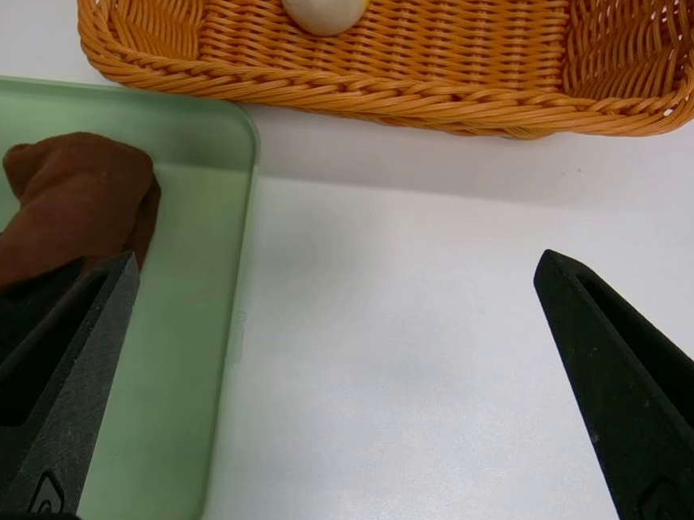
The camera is 308 millimeters above the table.
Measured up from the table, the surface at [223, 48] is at 17 millimeters.
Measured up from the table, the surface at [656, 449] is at 229 millimeters.
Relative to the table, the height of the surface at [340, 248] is 0 millimeters.
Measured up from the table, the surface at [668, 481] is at 231 millimeters.
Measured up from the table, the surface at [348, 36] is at 17 millimeters.
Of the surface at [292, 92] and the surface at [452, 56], the surface at [292, 92] is higher.
